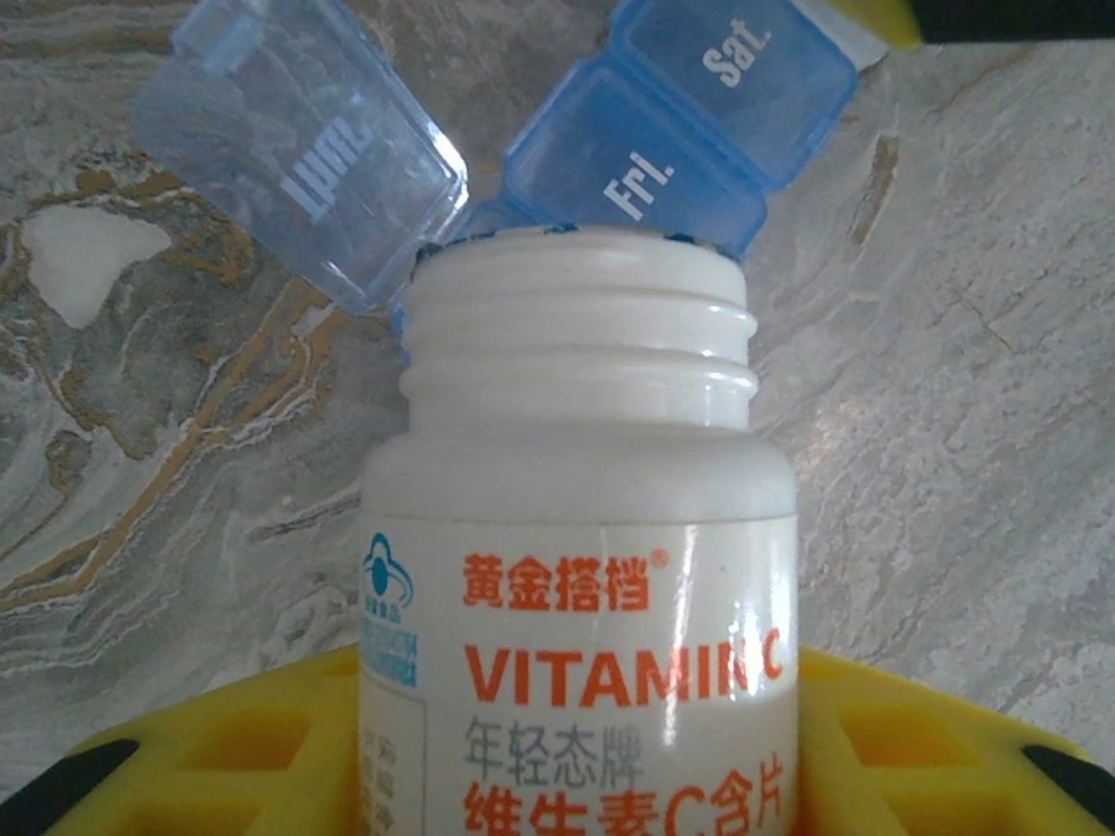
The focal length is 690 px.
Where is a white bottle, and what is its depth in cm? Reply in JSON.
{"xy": [579, 643], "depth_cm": 5.6}
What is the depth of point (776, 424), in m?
0.139
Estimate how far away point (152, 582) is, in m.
0.115
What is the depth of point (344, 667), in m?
0.080
